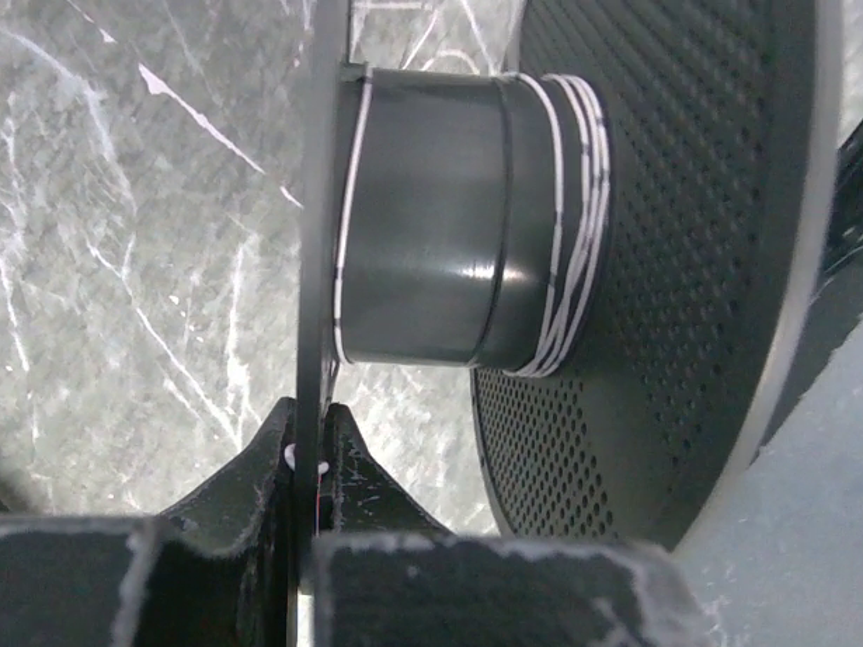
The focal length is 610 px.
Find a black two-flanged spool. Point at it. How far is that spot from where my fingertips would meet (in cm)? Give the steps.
Where the fingertips would meet: pixel (318, 412), depth ≈ 14.9 cm
Black two-flanged spool: pixel (681, 91), depth ≈ 11.2 cm
Ahead = object depth - fingertip depth = 11.2 - 14.9 = -3.7 cm
Right of the fingertips ≈ 6.9 cm
Down from the fingertips ≈ -6.4 cm
Distance = sqrt(ahead^2 + right^2 + down^2) = sqrt((-3.7)^2 + 6.9^2 + (-6.4)^2) = 10.1 cm
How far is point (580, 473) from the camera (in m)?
0.146
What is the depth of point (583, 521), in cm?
14.4
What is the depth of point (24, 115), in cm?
36.6
